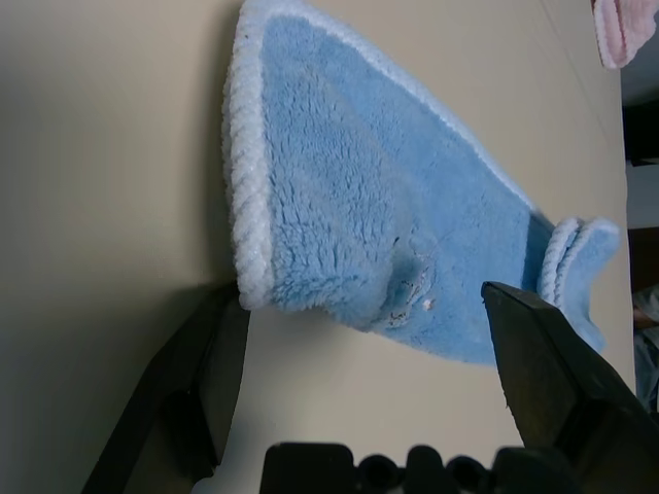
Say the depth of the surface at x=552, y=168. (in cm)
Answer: around 34.3 cm
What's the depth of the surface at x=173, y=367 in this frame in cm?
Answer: around 7.8 cm
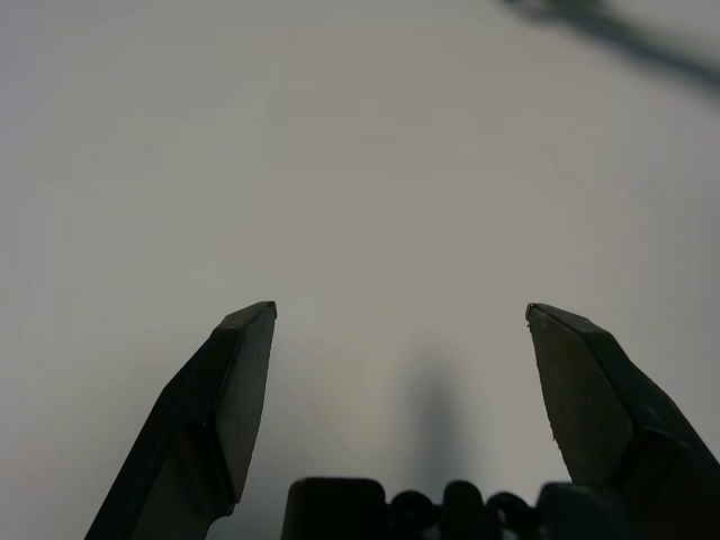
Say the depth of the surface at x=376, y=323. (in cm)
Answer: around 16.9 cm
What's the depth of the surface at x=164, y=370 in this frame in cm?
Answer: around 14.9 cm
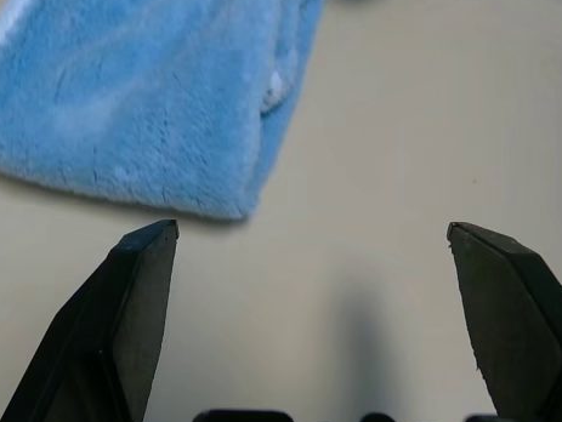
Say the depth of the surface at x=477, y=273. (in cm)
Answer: around 10.6 cm
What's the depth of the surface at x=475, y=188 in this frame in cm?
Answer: around 19.5 cm
